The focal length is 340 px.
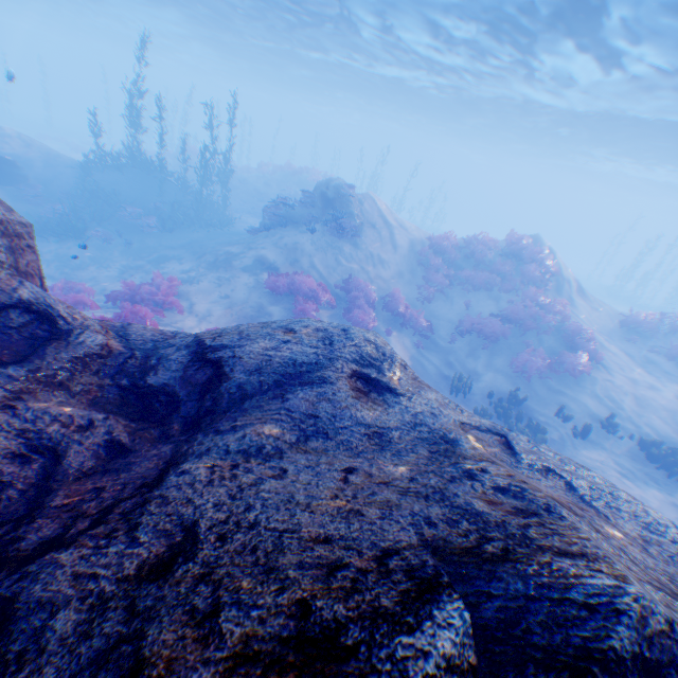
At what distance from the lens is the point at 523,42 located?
1653 cm

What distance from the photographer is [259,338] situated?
4.36m

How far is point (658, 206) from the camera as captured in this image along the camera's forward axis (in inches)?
2441

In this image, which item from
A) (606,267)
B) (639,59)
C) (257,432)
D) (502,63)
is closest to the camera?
(257,432)

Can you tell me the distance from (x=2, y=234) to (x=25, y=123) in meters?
60.1

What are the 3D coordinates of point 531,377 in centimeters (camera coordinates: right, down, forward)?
(748, 150, 1319)

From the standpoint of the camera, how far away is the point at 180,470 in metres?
2.86

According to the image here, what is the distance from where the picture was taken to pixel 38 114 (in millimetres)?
57438

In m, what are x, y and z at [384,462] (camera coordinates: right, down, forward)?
(0.44, 1.20, 3.30)

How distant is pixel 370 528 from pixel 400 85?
3705 cm

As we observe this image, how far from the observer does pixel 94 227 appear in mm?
17844

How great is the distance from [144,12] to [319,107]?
33.4m

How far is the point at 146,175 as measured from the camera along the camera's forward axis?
66.1 feet

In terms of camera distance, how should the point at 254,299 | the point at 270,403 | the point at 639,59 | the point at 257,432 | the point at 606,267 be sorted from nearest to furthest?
the point at 257,432
the point at 270,403
the point at 254,299
the point at 639,59
the point at 606,267

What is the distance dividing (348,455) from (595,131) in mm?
36774

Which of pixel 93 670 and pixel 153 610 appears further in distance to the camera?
pixel 153 610

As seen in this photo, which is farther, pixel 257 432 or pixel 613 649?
pixel 257 432

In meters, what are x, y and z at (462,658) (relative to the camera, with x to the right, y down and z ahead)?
(0.45, 1.16, 1.23)

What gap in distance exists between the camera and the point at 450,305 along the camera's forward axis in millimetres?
16156

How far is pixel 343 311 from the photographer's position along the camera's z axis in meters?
13.8

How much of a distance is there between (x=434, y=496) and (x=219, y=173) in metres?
23.7

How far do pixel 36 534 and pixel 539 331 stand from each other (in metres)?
16.3

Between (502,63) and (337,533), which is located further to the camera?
(502,63)
